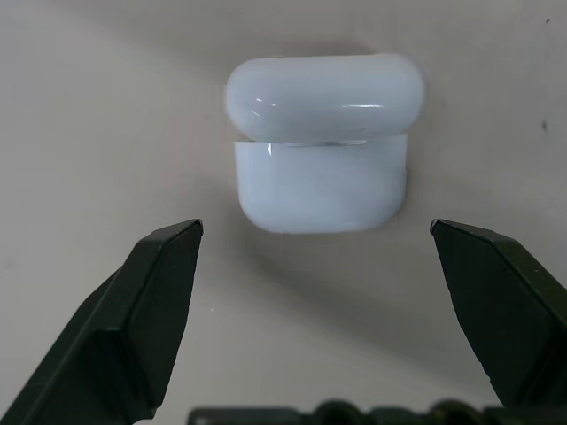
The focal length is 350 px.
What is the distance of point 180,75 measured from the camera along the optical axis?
0.102 meters

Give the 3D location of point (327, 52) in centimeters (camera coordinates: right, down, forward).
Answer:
(1.2, -4.6, 9.9)

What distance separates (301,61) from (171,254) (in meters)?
0.055

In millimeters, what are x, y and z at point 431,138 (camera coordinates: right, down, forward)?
(44, -22, 103)

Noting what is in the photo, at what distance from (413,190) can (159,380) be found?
84mm

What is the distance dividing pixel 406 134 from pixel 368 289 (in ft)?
0.164

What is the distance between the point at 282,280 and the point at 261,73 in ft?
0.207

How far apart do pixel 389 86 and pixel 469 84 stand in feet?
0.116

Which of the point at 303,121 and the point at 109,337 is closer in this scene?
the point at 109,337

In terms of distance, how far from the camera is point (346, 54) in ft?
0.324

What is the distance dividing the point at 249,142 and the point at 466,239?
0.062m

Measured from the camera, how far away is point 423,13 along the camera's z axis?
0.318ft

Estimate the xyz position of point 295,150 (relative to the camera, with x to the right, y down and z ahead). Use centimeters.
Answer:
(0.3, -1.8, 9.7)

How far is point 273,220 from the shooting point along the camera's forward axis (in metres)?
0.103

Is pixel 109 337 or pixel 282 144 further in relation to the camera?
pixel 282 144

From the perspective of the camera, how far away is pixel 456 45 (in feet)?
0.324

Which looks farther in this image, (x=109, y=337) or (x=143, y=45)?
(x=143, y=45)

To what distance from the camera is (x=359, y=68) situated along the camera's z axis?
0.274 feet

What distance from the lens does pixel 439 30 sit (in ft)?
0.321

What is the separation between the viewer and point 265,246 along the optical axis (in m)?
0.111

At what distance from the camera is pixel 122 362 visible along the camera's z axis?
0.203ft
